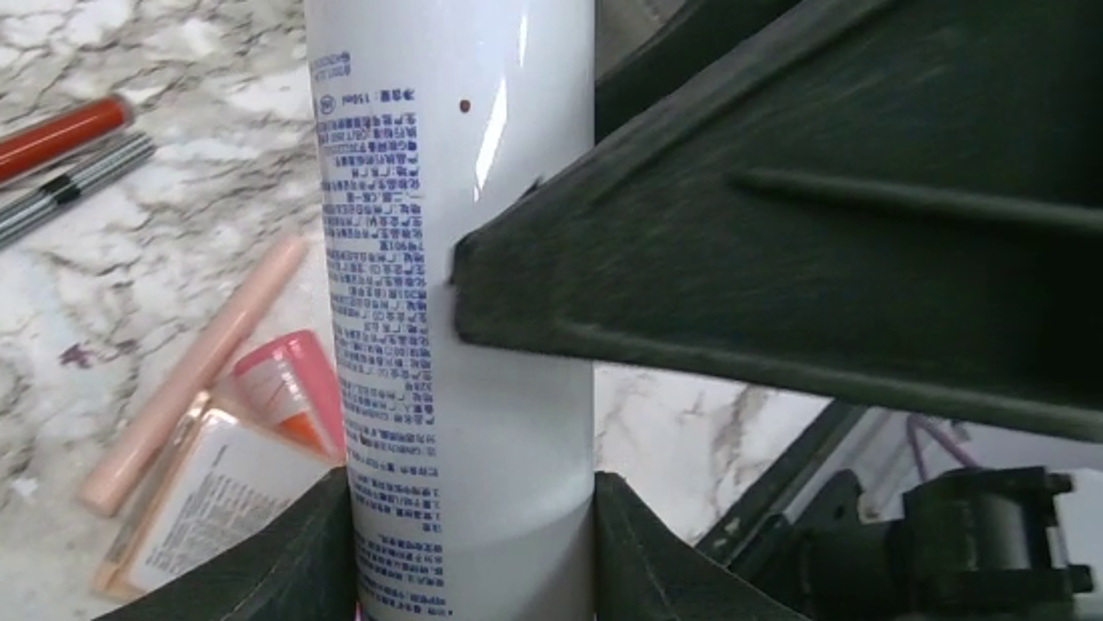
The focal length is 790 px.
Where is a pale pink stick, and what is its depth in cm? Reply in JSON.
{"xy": [127, 461], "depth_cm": 25.4}
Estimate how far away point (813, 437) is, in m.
0.55
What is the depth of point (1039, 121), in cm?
8.4
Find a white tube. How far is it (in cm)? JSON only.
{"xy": [451, 39], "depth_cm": 9.9}
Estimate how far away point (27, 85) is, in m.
0.28
